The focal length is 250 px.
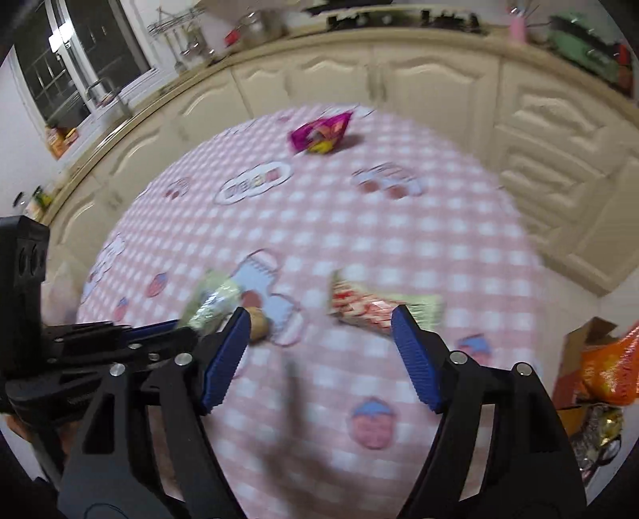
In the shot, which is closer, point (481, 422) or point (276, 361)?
point (481, 422)

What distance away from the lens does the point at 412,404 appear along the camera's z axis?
4.21 inches

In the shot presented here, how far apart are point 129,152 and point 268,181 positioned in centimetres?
100.1

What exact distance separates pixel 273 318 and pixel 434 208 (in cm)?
14.6

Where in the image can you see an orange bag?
[607, 371]

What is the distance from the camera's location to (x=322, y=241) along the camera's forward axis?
189 mm

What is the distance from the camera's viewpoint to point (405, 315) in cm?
10.5

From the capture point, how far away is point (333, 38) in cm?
60.7

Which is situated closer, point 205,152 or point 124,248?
point 124,248

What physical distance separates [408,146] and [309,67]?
2.603ft

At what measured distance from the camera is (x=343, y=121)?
239mm

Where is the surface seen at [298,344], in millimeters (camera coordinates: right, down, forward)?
(-15, 62, 145)

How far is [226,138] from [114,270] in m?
0.27

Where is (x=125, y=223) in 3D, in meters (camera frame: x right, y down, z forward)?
(-0.324, -0.036, 0.313)

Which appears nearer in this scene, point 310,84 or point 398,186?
point 398,186

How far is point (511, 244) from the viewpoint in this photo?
5.62 inches

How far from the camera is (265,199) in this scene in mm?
238

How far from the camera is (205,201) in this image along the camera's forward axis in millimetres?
268

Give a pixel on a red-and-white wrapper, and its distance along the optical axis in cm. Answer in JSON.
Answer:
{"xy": [372, 306], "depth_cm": 13.9}
